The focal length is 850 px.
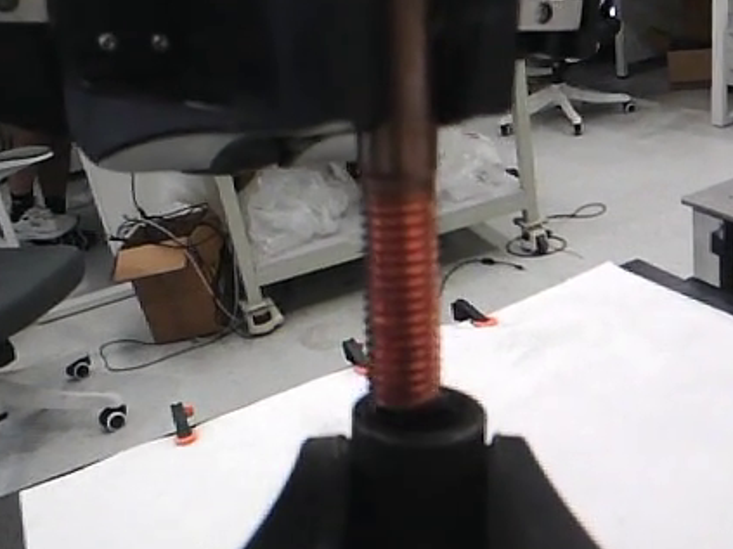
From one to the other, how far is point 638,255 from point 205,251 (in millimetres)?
1312

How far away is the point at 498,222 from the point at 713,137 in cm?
108.0

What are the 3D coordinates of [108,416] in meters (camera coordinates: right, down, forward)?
(-0.663, 0.366, 2.241)

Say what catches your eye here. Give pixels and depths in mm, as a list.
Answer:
- black sleeve (408, 534): 101 mm

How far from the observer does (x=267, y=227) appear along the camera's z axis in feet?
8.582

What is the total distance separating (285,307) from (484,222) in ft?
2.594

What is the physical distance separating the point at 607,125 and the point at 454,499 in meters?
3.935

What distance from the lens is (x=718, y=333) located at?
0.713 metres

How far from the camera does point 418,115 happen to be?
97 mm

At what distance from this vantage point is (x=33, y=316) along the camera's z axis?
1.856m

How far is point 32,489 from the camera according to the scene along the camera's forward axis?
68.7 centimetres

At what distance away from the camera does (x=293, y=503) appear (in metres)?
0.101

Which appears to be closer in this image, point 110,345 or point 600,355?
point 600,355

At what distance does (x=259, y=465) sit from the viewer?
0.661 m

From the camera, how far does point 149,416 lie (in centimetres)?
225.1

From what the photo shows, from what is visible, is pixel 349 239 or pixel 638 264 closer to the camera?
pixel 638 264

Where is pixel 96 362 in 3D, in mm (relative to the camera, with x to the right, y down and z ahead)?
(-804, 264, 2597)

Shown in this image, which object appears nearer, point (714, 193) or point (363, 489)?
point (363, 489)
